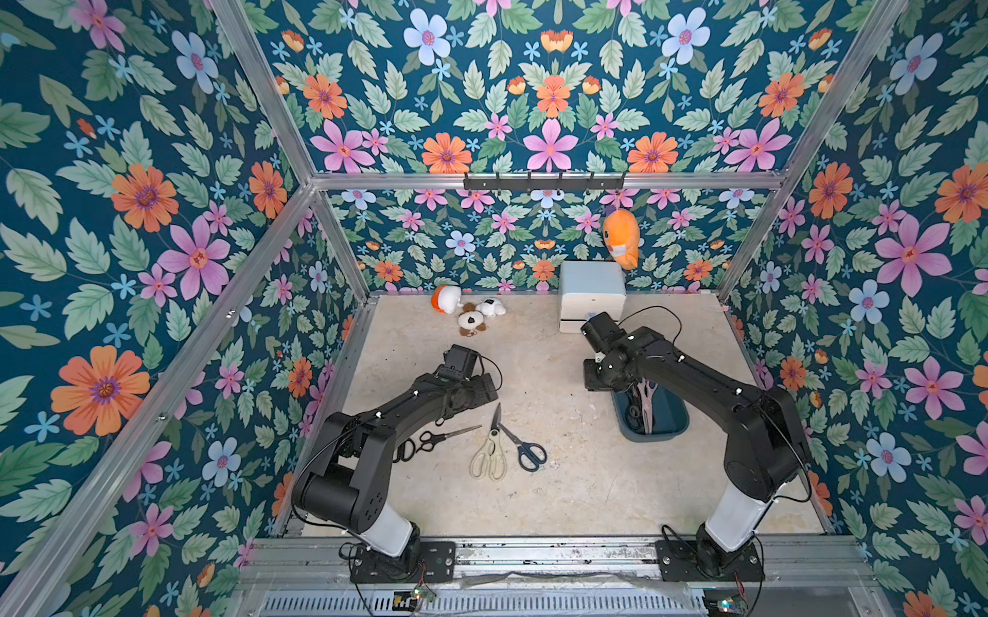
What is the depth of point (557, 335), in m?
1.120
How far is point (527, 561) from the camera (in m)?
0.764
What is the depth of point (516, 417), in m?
0.956
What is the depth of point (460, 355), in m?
0.751
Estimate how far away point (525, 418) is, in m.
0.964
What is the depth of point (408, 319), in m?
1.176
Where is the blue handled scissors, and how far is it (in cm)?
(530, 455), 89.2 cm
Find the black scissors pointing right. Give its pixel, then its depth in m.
(427, 439), 0.917 m
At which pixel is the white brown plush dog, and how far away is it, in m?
(471, 320), 1.113 m
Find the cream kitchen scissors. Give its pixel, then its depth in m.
(491, 461), 0.878 m
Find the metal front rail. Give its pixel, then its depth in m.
(292, 576), 0.740 m
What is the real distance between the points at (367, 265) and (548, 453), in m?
0.796
